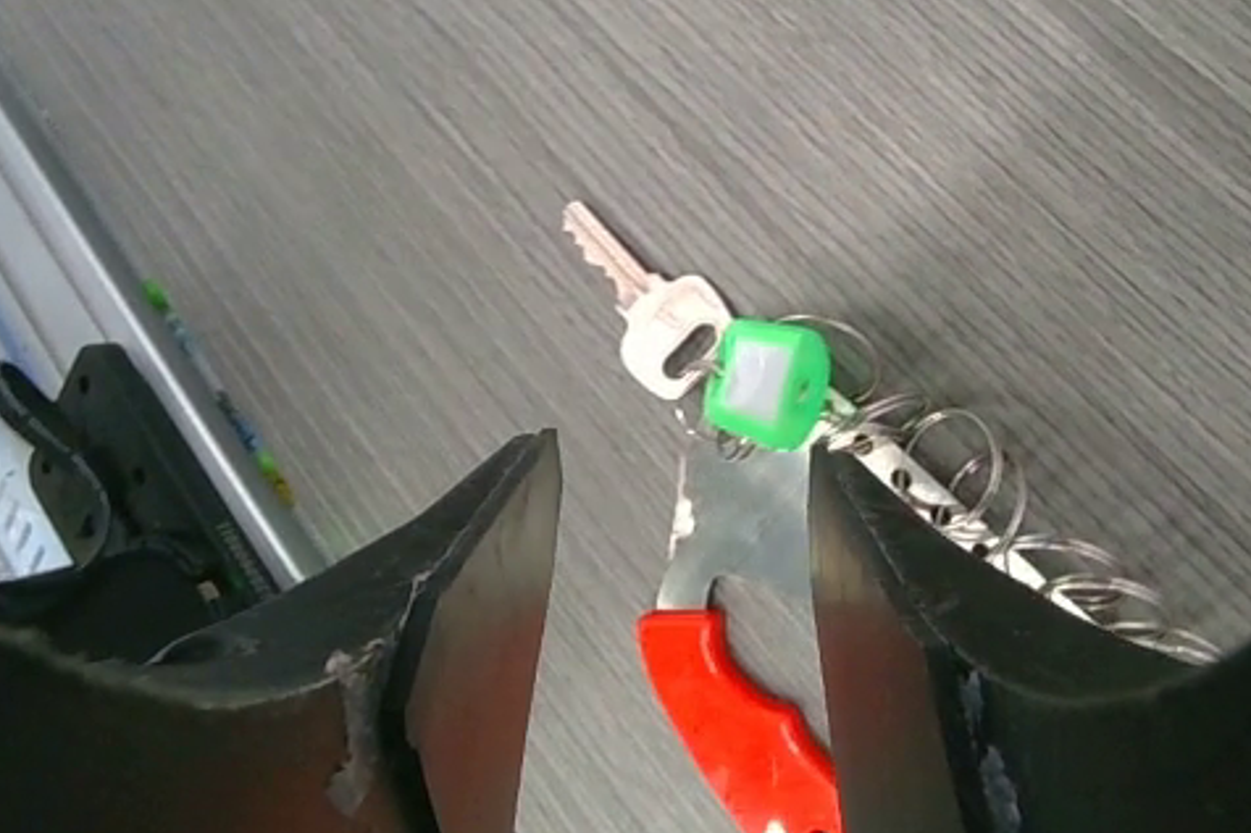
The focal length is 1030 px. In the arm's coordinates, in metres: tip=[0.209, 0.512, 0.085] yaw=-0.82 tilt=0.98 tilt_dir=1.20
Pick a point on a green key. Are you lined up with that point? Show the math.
Green key: at (766, 392)
Where the gripper would land if lowered vertically: (855, 431)
Gap right in the image ~ -0.007 m
Gap up in the image ~ 0.008 m
Image right, in the arm's axes = (cos(yaw), sin(yaw)) = (cos(-0.82), sin(-0.82)) = (0.682, -0.731)
Image up, in the arm's axes = (-sin(yaw), cos(yaw)) = (0.731, 0.682)
Move = gap right * image right + gap up * image up = -0.007 * (0.682, -0.731) + 0.008 * (0.731, 0.682) = (0.001, 0.011) m
New position = tip + move = (0.209, 0.512) + (0.001, 0.011) = (0.210, 0.523) m
Length of the move = sqrt(0.001**2 + 0.011**2) = 0.011 m
Lined up (within 0.02 m)? 0.011 < 0.02, so yes
